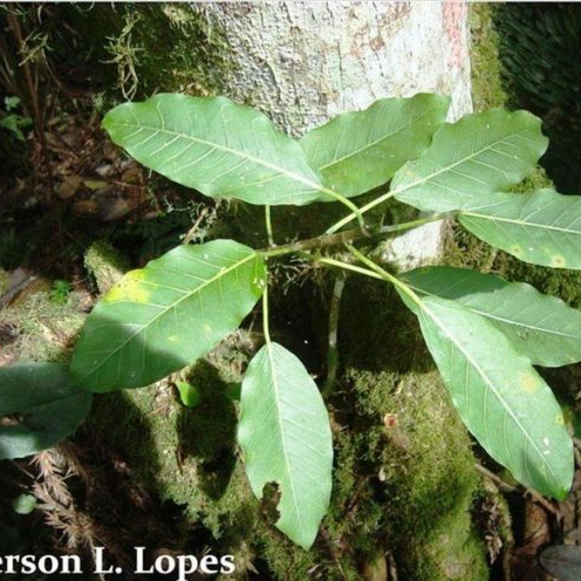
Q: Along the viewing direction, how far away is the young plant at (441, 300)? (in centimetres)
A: 68.0 cm
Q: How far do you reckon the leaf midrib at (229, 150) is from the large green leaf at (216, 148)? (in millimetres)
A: 9 mm
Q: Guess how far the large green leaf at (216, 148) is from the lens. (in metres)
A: 0.686 m
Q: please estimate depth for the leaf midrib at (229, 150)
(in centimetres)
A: 68.6 cm
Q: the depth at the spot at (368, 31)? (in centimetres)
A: 68.5 cm
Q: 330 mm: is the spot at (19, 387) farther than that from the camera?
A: yep
